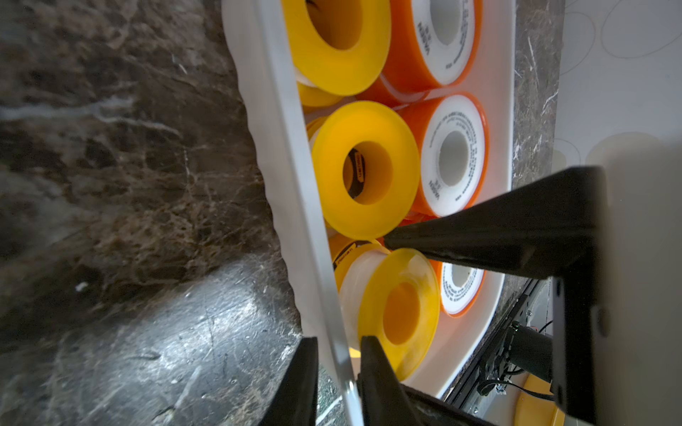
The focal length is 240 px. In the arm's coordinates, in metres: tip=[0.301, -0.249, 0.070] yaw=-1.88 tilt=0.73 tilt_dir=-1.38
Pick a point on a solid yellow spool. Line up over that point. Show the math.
Solid yellow spool: pixel (366, 126)
Going straight down, the gripper lands at: (338, 347)
Offset right in the picture: about 0.024 m
Offset up in the picture: about 0.084 m
Picture right, in the arm's axes = (cos(yaw), sin(yaw)) = (cos(-1.88), sin(-1.88)) = (-0.304, -0.953)
Picture up, in the arm's axes = (-sin(yaw), cos(yaw)) = (0.953, -0.304)
Move = offset right * picture right + offset up * picture up = 0.024 * (-0.304, -0.953) + 0.084 * (0.953, -0.304) = (0.073, -0.048) m
Target = tip + move = (0.301, -0.249) + (0.073, -0.048) = (0.374, -0.297) m
Distance to move = sqrt(0.073^2 + (-0.048)^2) = 0.087 m
Lined up already (within 0.02 m)? 0.087 >= 0.02, so no
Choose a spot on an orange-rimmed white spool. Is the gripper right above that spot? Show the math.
Orange-rimmed white spool: pixel (448, 24)
Going straight down, the gripper lands at: (338, 347)
Offset right in the picture: about 0.086 m
Offset up in the picture: about 0.142 m
Picture right, in the arm's axes = (cos(yaw), sin(yaw)) = (cos(-1.88), sin(-1.88)) = (-0.304, -0.953)
Picture up, in the arm's axes = (-sin(yaw), cos(yaw)) = (0.953, -0.304)
Move = offset right * picture right + offset up * picture up = 0.086 * (-0.304, -0.953) + 0.142 * (0.953, -0.304) = (0.109, -0.125) m
Target = tip + move = (0.301, -0.249) + (0.109, -0.125) = (0.410, -0.374) m
Distance to move = sqrt(0.109^2 + (-0.125)^2) = 0.166 m
Lined up (within 0.02 m)? 0.166 >= 0.02, so no
